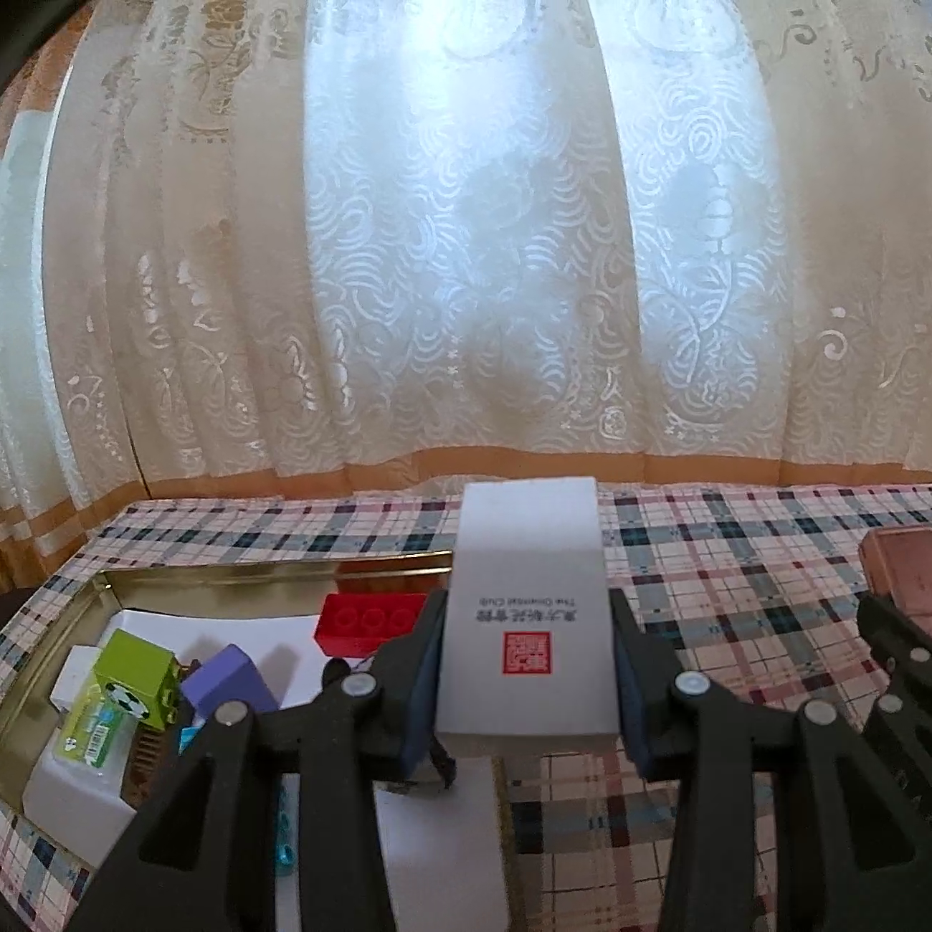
1. Would the robot find the white carton @ (x=528, y=681) too wide for its fingers, which open to 6 centimetres? Write 1 for yes and 0 for no.
0
2. To put the gold tray @ (x=229, y=590) where the white carton @ (x=528, y=681) is, should it go right or left in the photo?
right
3. The purple block @ (x=229, y=674) is staying where it is; to get the gold tray @ (x=229, y=590) there, must it go farther from the camera or closer to it?
closer
